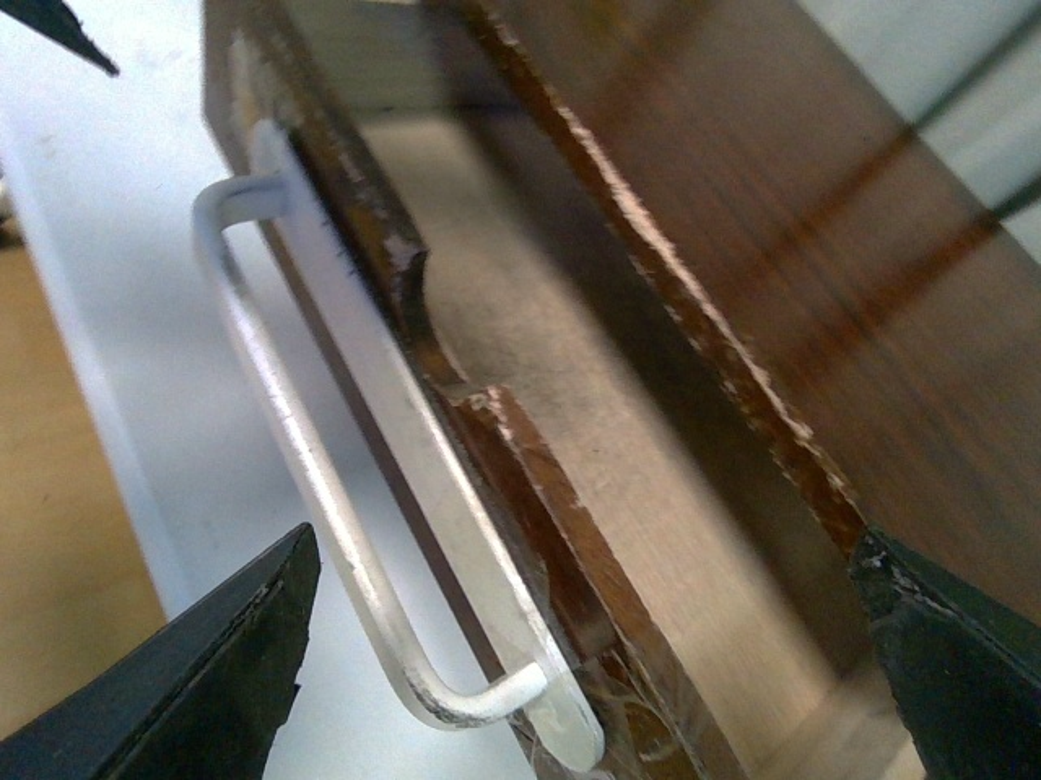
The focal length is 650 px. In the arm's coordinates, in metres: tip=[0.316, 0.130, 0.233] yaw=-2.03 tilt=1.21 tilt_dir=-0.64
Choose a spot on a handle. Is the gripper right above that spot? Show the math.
Handle: at (244, 199)
Going straight down, the gripper lands at: (426, 650)
Gap right in the image ~ -0.071 m
Gap up in the image ~ 0.119 m
Image right, in the arm's axes = (cos(yaw), sin(yaw)) = (cos(-2.03), sin(-2.03)) = (-0.443, -0.896)
Image up, in the arm's axes = (-sin(yaw), cos(yaw)) = (0.896, -0.443)
Move = gap right * image right + gap up * image up = -0.071 * (-0.443, -0.896) + 0.119 * (0.896, -0.443) = (0.138, 0.011) m
Goal = tip + move = (0.316, 0.130) + (0.138, 0.011) = (0.454, 0.141) m
Distance to move = sqrt(0.138**2 + 0.011**2) = 0.138 m
Lined up (within 0.02 m)? 0.138 >= 0.02, so no
